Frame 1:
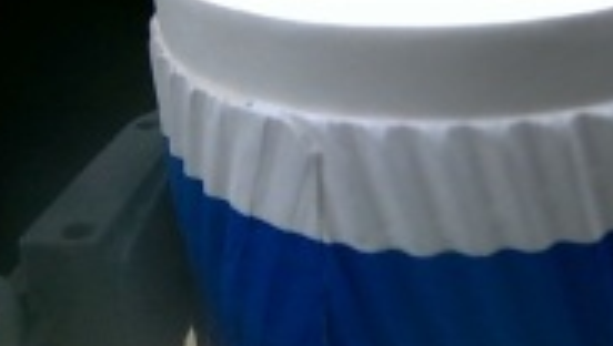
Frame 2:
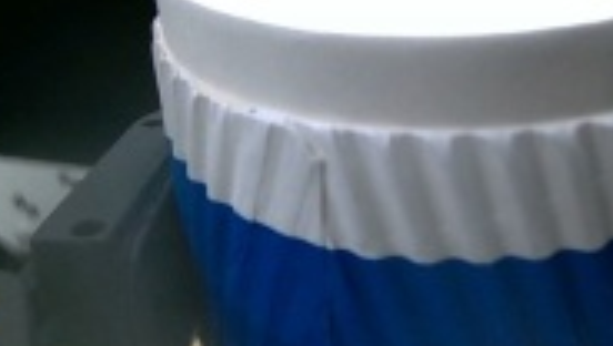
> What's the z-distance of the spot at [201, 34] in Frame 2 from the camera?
approx. 6.1 centimeters
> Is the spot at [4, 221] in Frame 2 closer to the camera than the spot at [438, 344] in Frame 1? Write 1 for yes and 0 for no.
0
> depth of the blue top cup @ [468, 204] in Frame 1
approx. 5.5 centimeters
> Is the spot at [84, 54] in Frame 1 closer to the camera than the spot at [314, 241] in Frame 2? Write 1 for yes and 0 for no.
0
